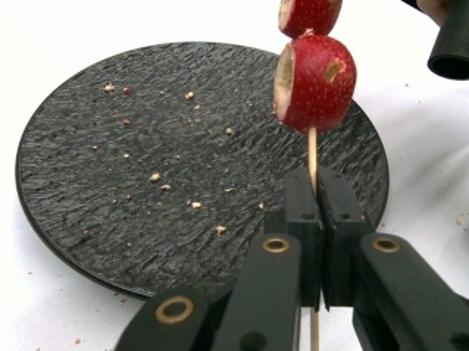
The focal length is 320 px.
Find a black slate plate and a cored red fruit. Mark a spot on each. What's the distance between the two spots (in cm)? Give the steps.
Black slate plate: at (124, 229), depth ≈ 15.0 cm
Cored red fruit: at (316, 71), depth ≈ 9.1 cm
Offset in the image plane ≈ 10.0 cm
Depth offset = 15.0 - 9.1 = 5.9 cm
Straight-line distance = sqrt(offset in the image plane^2 + depth offset^2) = sqrt(10.0^2 + 5.9^2) = 11.6 cm
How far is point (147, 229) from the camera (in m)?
0.154
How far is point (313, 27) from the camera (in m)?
0.105
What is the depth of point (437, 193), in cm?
22.5
